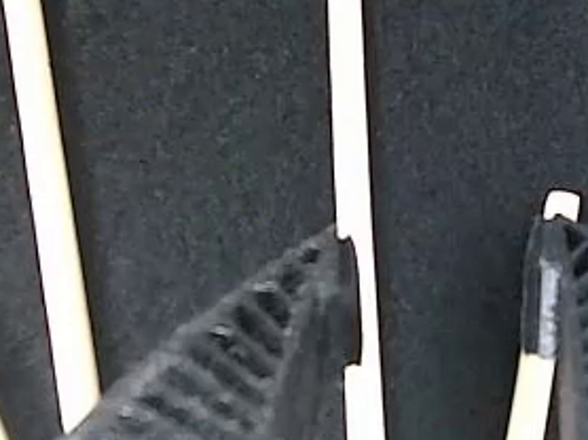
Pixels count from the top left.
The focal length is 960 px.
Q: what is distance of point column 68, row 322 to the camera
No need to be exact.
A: Roughly 16cm
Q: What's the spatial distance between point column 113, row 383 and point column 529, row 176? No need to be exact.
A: Roughly 8cm
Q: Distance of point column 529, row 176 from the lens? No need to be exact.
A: Roughly 16cm
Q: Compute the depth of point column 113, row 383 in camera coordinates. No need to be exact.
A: Roughly 16cm
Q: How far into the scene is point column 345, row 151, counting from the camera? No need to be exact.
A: Roughly 16cm
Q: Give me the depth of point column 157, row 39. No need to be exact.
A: Roughly 17cm
